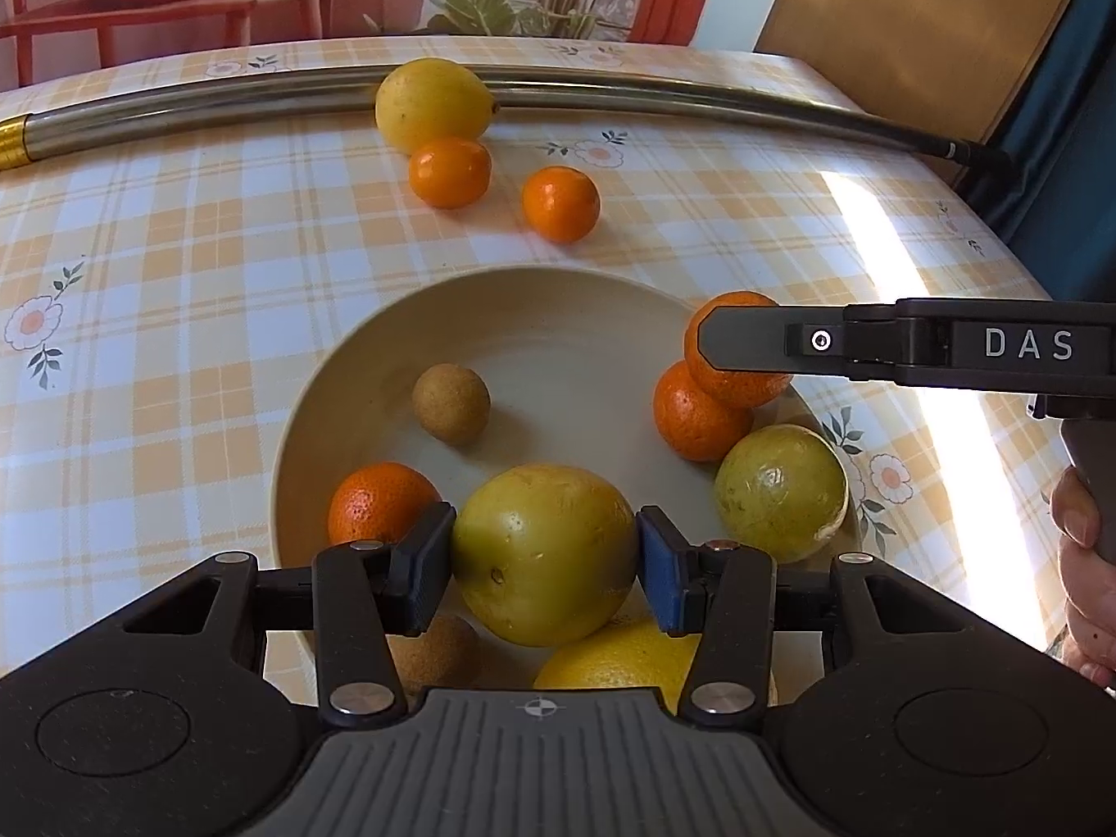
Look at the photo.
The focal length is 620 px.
The yellow-green fruit at (546, 548) has a width of 4.0 cm.
From the viewpoint of this photo, the small orange at (696, 426) is 20.8 cm away.
